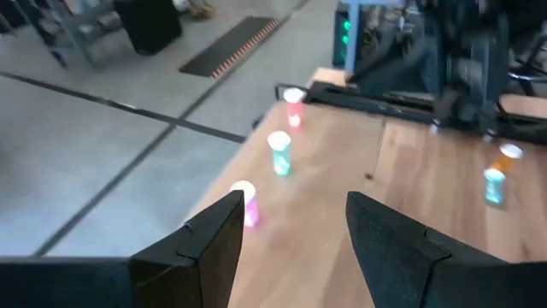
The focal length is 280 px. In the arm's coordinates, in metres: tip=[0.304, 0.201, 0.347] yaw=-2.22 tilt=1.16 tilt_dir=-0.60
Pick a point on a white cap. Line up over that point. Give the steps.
White cap: pixel (278, 138)
Spot straight below the gripper: below the picture
Gap right in the picture ~ -0.024 m
Gap up in the picture ~ 0.218 m
Picture right, in the arm's axes = (cos(yaw), sin(yaw)) = (cos(-2.22), sin(-2.22)) = (-0.605, -0.797)
Picture up, in the arm's axes = (-sin(yaw), cos(yaw)) = (0.797, -0.605)
Move = gap right * picture right + gap up * picture up = -0.024 * (-0.605, -0.797) + 0.218 * (0.797, -0.605) = (0.188, -0.113) m
Goal = tip + move = (0.304, 0.201) + (0.188, -0.113) = (0.492, 0.088) m
Distance to move = sqrt(0.188**2 + (-0.113)**2) = 0.219 m
Lined up before the move (within 0.02 m)? 0.219 >= 0.02, so no
